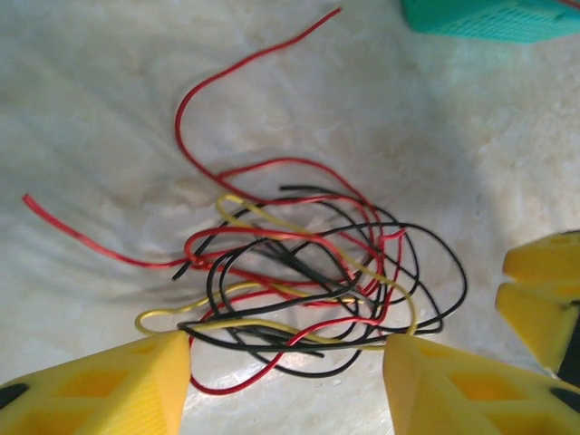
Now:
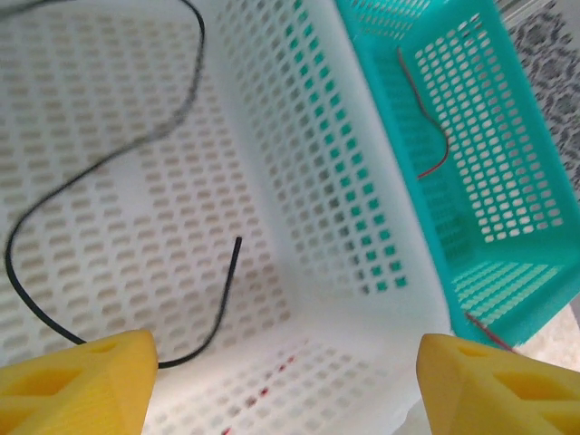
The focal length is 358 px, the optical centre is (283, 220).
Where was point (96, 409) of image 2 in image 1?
on the gripper
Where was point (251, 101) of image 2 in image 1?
out of view
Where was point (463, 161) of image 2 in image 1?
out of view
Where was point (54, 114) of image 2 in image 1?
out of view
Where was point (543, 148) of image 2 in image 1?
out of view
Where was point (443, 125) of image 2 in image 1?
out of view
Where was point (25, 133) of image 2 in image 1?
out of view
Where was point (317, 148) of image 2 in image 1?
out of view
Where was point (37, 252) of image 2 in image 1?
out of view
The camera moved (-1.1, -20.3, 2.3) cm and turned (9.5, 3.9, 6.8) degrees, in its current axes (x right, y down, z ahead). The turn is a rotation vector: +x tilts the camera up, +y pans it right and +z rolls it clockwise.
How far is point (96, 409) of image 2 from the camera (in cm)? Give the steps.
Same point in image 1: it moves with the camera, so can't triangulate
Estimated depth ≈ 6.7 cm
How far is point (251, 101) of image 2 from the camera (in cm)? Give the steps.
Same point in image 1: out of view, so can't triangulate
Estimated depth ≈ 27.9 cm
